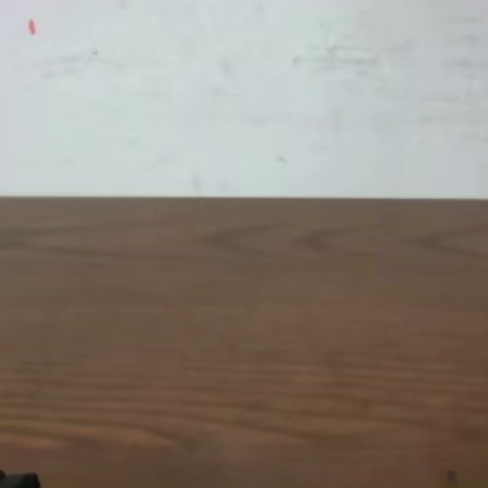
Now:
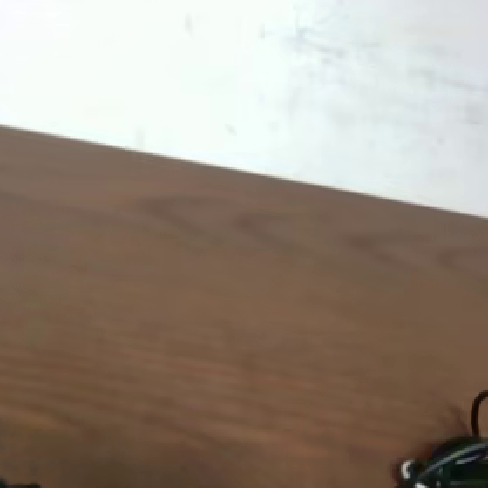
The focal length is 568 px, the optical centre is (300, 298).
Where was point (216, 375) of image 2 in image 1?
[303, 376]
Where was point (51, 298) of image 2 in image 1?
[132, 329]
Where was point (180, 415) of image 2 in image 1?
[272, 416]
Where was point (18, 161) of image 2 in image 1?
[88, 221]
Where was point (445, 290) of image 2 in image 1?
out of view
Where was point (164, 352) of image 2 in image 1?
[247, 362]
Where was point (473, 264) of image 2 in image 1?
out of view
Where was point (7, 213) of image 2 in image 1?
[84, 264]
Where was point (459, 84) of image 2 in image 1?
out of view
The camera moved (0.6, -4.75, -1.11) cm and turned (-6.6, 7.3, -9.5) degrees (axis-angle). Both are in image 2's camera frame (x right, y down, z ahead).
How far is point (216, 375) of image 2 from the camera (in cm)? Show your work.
Same point in image 1: (303, 376)
Lens distortion: small
With the camera's turn undone = (303, 376) rotated by (6.6, -7.3, 9.5) degrees = (223, 304)
Shift in y = 304 − 375 = -71 px
Pixels from centre = 304 − 298 = 6 px
Depth = (focal length × move down − pixels from centre × move ahead) / shift = (568 × (-4.75) − 6 × (-1.11)) / (-71) = (-2698 − (-6.66)) / (-71) = -2691.34 / (-71) = 37.9 cm
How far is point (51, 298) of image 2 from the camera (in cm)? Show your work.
Same point in image 1: (132, 329)
Lens distortion: small
With the camera's turn undone = (132, 329) rotated by (6.6, -7.3, 9.5) degrees = (52, 228)
Shift in y = 228 − 298 = -70 px
Pixels from centre = 228 − 298 = -70 px
Depth = (focal length × move down − pixels from centre × move ahead) / shift = (568 × (-4.75) − (-70) × (-1.11)) / (-70) = (-2698 − 77.7) / (-70) = -2775.7 / (-70) = 39.7 cm
